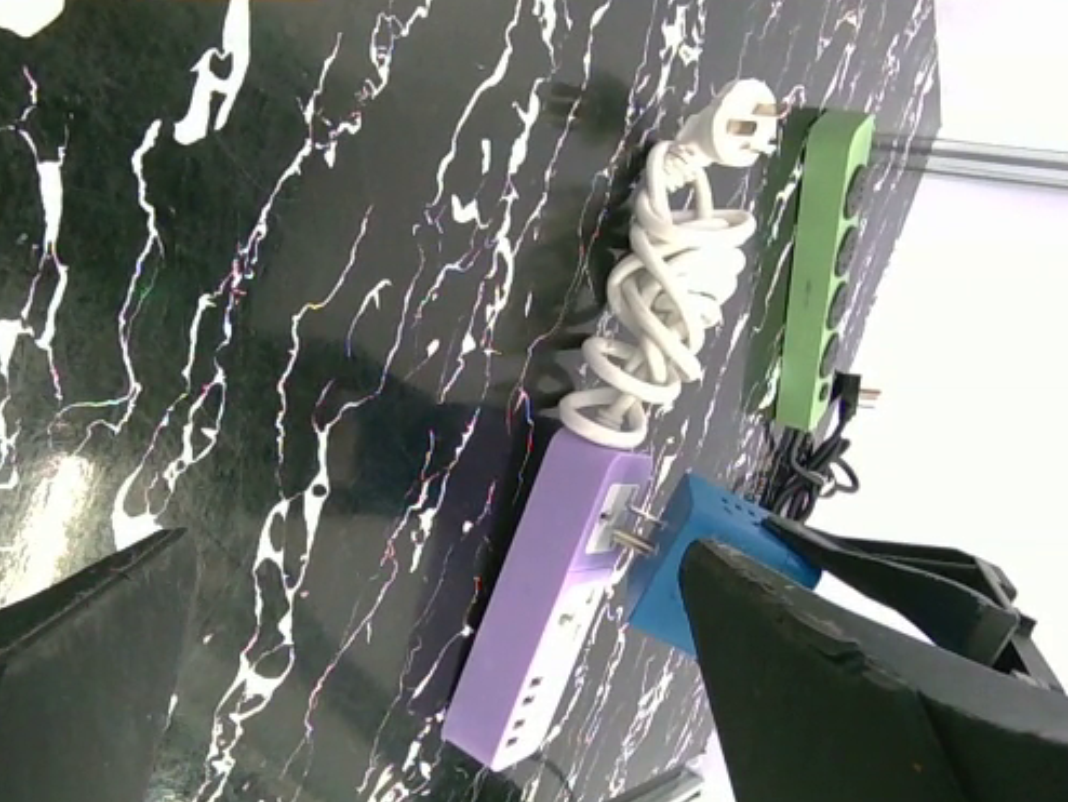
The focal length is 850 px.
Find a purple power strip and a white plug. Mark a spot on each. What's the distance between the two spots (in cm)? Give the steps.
Purple power strip: at (561, 563), depth ≈ 36.5 cm
White plug: at (733, 130), depth ≈ 36.5 cm
Difference across the image ≈ 20.2 cm
Depth difference = 36.5 - 36.5 = 0.0 cm
Total distance = √(difference across the image² + depth difference²) = √(20.2² + 0.0²) = 20.2 cm
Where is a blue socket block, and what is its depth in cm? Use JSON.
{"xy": [703, 511], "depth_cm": 34.3}
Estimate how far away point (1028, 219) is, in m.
0.856
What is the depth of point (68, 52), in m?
0.171
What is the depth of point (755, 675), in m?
0.114
